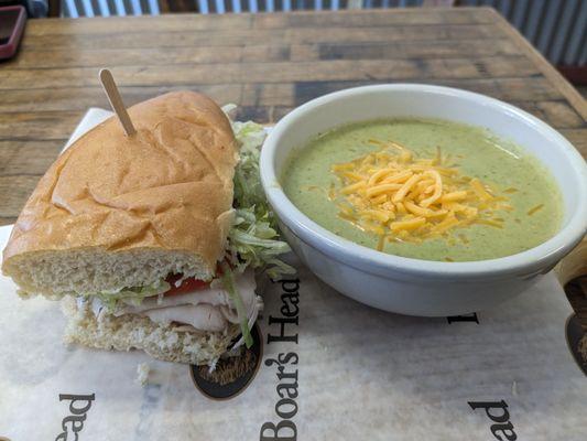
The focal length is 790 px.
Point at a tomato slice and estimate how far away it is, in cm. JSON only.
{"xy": [184, 284], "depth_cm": 35.1}
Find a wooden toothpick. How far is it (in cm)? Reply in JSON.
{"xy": [117, 101], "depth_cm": 36.2}
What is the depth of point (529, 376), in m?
0.337
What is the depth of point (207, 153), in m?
0.379
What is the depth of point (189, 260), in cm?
33.4
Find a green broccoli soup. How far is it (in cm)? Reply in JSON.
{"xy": [424, 190], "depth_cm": 35.2}
